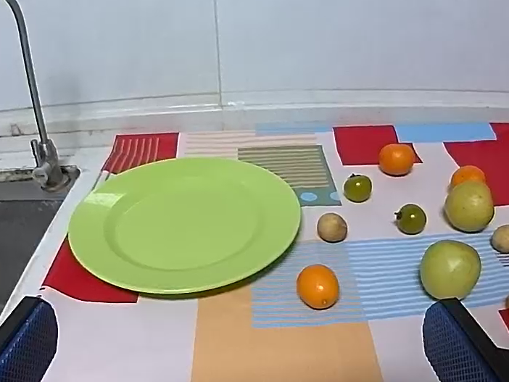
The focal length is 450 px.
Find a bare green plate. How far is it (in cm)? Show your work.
Location: (183, 223)
Opposite edges: (67, 236), (302, 216)
Span in the image = √((302 - 67)² + (236 - 216)²) = 236 px
Physical span ≈ 22.0 cm
Distance from the camera = focal length · physical span / span in the image = 450 · 22.0 / 236 = 41.9 cm
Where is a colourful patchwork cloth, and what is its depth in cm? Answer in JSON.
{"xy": [288, 370], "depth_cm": 28.0}
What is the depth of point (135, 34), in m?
0.554
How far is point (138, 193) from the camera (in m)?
0.469
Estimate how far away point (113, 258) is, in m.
0.372
